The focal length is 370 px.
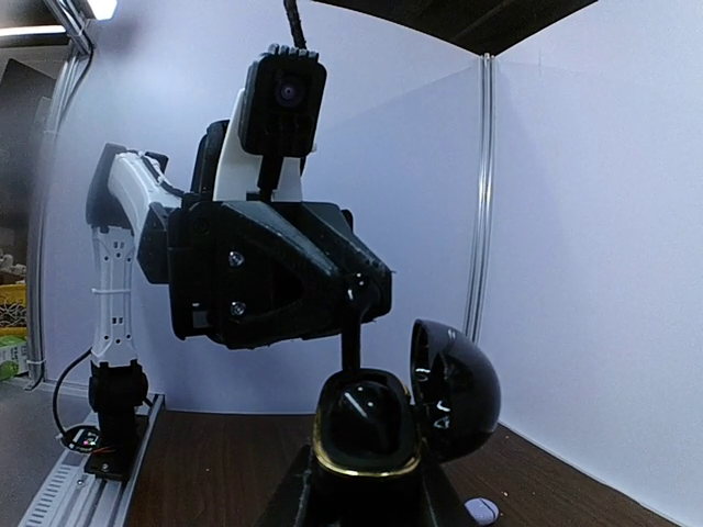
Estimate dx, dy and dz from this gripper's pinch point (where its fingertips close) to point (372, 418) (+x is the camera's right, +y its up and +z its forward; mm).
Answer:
(2, 23, -22)

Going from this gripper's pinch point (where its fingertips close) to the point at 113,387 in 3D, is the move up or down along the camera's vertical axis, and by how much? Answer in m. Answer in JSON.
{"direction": "down", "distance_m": 0.122}

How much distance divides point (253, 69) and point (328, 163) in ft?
2.097

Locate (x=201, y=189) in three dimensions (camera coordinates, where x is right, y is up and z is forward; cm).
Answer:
(-11.4, 5.3, 25.5)

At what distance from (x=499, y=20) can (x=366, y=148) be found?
2.652 metres

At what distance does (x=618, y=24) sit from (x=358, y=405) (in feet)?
2.753

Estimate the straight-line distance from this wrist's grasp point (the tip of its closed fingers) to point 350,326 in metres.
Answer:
0.041

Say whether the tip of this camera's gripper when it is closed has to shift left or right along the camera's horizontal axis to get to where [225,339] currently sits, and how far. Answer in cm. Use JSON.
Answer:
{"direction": "left", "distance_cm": 6.0}

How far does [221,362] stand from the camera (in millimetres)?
716

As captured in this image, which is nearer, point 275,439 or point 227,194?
point 227,194

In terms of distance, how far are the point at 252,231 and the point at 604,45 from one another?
2.617 ft

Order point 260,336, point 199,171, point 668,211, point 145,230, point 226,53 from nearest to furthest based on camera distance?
point 260,336 < point 199,171 < point 145,230 < point 668,211 < point 226,53

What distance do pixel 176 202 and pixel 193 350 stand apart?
474mm

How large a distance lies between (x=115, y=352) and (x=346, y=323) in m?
0.476

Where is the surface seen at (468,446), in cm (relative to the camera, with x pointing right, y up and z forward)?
(2.5, -4.1, 7.4)

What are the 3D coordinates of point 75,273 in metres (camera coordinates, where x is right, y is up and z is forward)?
(-0.568, -0.026, 0.603)

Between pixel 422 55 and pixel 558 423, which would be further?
pixel 422 55

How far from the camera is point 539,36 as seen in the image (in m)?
0.723

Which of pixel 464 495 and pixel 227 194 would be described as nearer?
pixel 227 194

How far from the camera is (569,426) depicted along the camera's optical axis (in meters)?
0.584

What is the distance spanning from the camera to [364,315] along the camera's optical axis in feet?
0.380

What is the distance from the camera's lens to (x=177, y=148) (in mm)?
663

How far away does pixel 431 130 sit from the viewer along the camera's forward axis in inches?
33.76

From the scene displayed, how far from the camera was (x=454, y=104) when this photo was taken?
877 millimetres

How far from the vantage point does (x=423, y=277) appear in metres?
0.870

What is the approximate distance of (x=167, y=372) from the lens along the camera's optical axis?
0.683 m

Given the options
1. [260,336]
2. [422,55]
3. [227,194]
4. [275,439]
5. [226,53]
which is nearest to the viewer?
[260,336]
